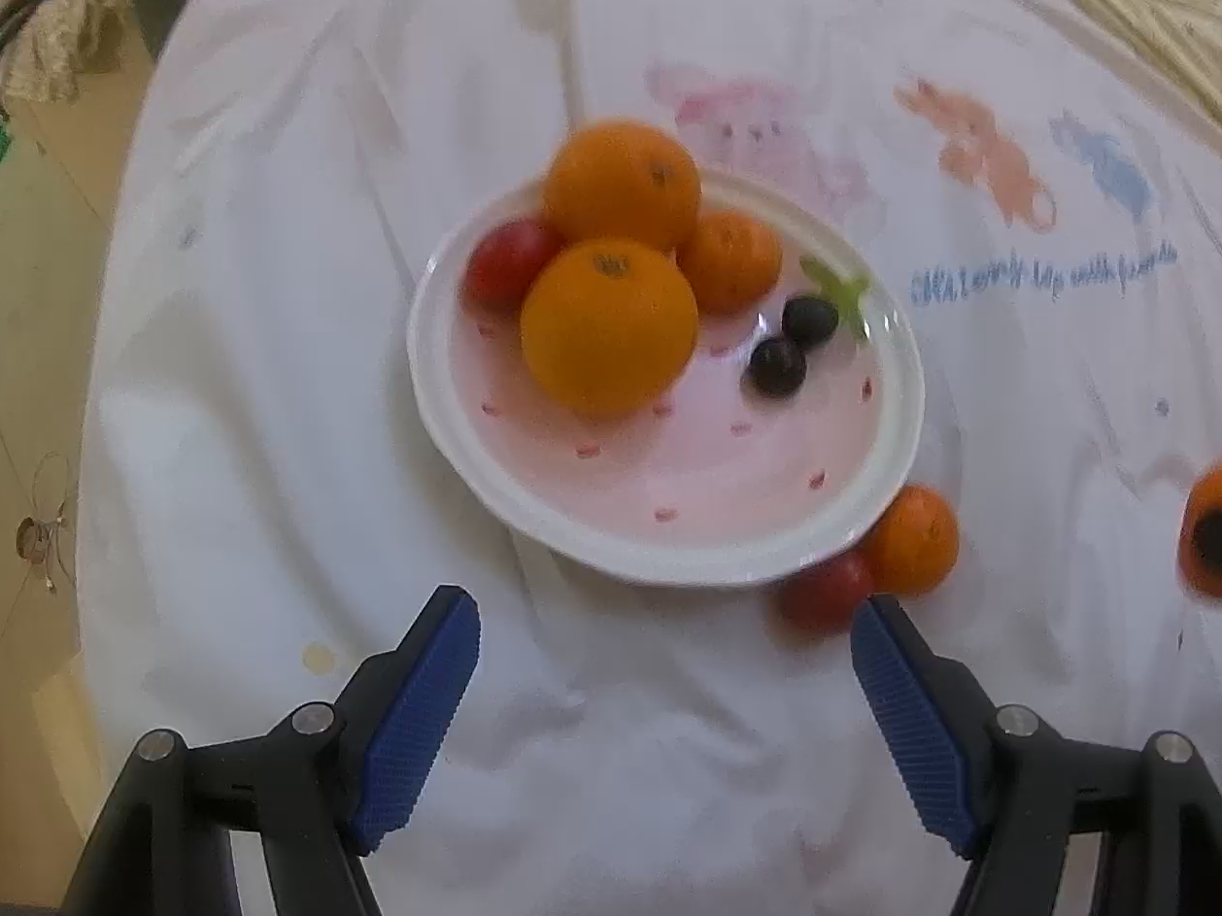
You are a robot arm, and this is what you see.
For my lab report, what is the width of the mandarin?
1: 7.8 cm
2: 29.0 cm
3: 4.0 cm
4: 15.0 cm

3

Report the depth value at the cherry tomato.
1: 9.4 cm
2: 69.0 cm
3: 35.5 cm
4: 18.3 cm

4

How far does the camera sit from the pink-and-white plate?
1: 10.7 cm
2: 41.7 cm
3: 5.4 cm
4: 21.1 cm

4

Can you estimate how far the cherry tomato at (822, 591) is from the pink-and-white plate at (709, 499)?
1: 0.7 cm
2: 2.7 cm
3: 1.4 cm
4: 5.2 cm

4

